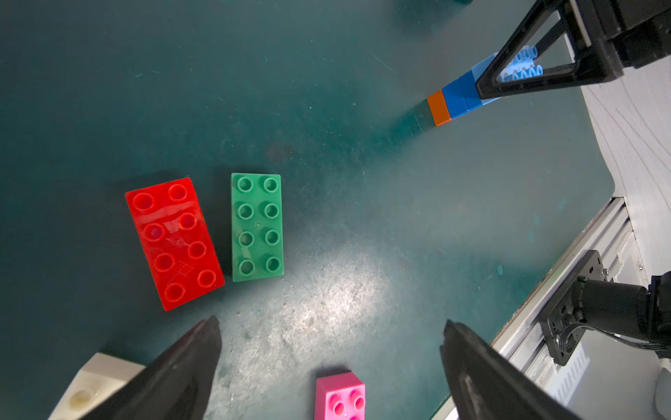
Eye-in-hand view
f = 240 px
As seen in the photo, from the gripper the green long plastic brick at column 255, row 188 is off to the left.
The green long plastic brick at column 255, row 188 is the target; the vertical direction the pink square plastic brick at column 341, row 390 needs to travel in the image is up.
